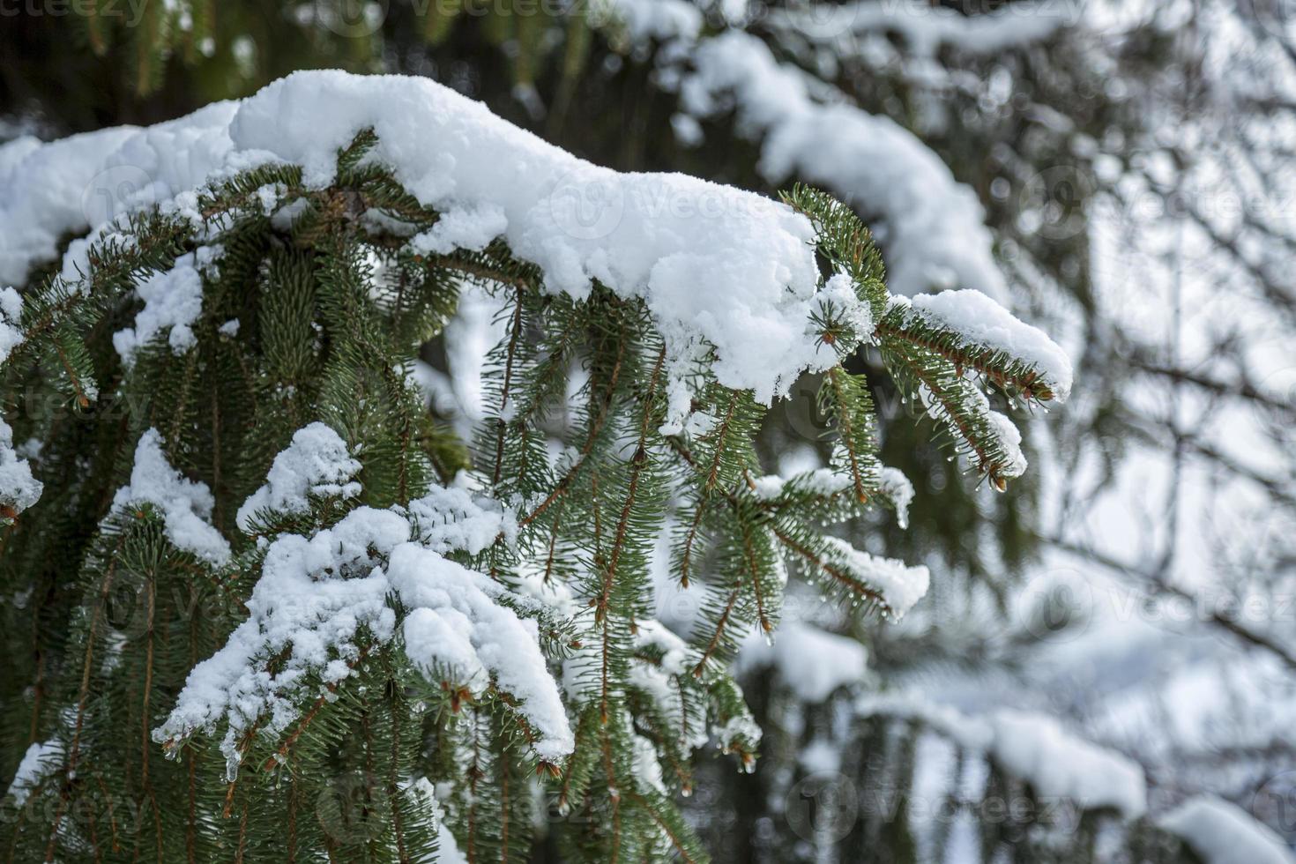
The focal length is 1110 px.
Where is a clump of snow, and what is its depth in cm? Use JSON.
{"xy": [352, 607], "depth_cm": 59.1}
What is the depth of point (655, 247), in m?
0.660
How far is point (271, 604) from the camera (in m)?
0.594
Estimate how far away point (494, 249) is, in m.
0.702
